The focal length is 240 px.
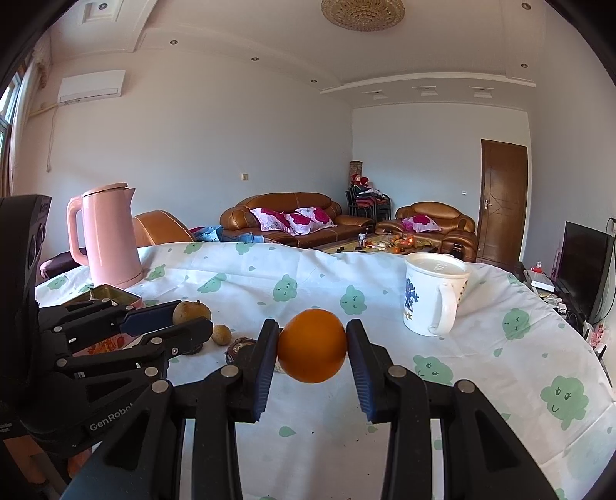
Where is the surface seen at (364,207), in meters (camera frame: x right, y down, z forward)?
(0.913, -0.995, 3.916)

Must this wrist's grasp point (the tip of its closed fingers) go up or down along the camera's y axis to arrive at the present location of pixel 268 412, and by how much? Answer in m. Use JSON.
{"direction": "down", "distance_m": 0.093}

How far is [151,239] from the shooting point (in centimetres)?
117.6

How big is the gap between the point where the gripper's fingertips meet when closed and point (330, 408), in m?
0.107

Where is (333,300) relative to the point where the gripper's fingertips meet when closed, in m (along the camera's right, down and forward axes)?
(0.036, 0.022, 0.262)

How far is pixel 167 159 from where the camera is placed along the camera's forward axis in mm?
2068

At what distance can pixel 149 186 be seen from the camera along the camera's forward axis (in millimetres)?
2000

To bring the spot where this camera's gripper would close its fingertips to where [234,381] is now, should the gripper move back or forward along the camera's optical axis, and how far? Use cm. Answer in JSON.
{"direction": "back", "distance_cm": 5.8}

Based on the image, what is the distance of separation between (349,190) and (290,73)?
2359mm

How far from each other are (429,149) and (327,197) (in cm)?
207.1

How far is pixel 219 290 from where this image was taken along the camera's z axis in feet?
1.340

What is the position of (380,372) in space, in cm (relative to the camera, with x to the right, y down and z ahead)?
(2.5, 3.9, 7.7)

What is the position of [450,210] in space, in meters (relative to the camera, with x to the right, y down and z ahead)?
(2.168, -0.839, 3.145)

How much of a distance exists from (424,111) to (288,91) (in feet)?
7.979

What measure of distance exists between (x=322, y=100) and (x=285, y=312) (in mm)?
4416

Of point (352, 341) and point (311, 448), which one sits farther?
point (311, 448)

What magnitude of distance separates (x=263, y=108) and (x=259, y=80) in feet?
1.549

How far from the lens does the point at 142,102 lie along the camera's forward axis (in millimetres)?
1602

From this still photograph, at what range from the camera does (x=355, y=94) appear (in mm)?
3384

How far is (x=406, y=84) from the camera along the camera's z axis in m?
2.679

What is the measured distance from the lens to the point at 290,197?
3.217 meters

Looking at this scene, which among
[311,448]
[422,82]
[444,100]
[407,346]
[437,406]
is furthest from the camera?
[444,100]

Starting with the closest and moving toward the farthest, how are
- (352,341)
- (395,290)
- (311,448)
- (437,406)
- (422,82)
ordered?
(437,406), (352,341), (311,448), (395,290), (422,82)

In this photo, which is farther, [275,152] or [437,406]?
[275,152]

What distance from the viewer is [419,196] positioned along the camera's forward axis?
12.363 feet

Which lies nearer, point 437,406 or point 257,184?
point 437,406

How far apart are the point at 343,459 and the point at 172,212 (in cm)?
275.1
